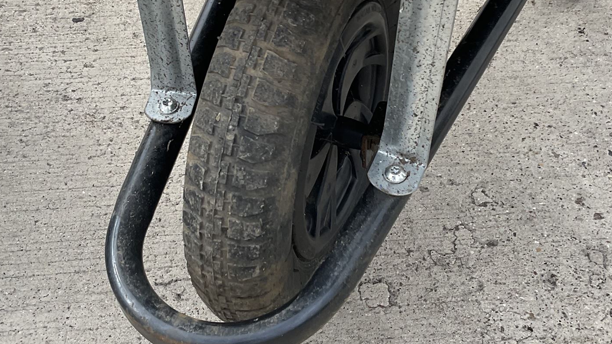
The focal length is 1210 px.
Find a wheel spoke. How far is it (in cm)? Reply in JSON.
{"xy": [327, 195], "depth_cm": 120.9}
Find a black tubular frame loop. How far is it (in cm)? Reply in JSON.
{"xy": [370, 205], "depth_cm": 99.3}
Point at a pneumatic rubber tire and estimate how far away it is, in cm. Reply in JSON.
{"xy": [280, 104], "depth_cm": 98.1}
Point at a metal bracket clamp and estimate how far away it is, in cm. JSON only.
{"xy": [422, 38], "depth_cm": 91.9}
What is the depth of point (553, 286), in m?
1.29
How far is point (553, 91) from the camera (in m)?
1.53
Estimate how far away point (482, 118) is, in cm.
150.1
